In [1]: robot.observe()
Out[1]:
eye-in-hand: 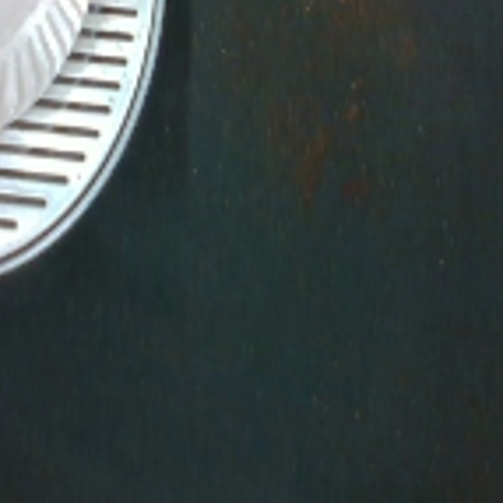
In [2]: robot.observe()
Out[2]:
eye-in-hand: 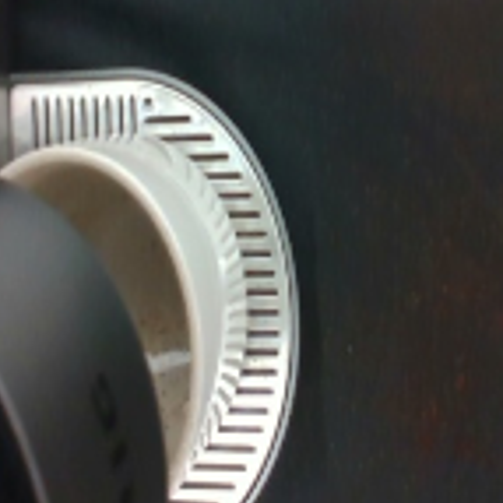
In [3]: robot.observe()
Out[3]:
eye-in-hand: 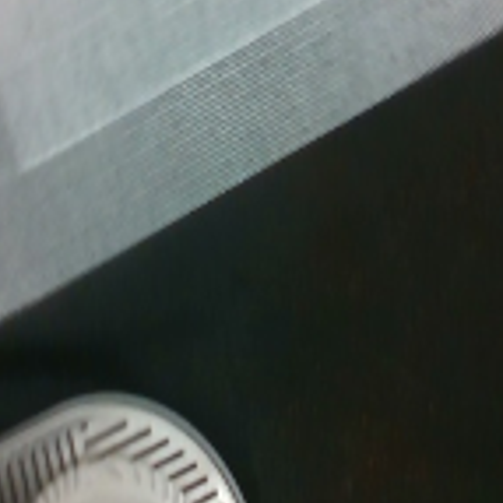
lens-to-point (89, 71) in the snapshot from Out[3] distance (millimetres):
423
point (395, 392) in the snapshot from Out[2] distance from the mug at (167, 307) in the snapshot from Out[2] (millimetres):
107
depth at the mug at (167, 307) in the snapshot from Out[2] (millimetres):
371
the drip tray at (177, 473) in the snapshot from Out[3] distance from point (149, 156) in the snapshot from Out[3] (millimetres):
104
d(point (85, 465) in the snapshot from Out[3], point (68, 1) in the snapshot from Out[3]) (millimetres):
150
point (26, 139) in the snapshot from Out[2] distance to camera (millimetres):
386
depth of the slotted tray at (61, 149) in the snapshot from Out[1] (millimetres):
292
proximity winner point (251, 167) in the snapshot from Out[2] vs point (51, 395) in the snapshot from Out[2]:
point (51, 395) in the snapshot from Out[2]
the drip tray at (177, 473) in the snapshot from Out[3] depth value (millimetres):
399
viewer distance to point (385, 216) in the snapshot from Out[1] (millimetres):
319
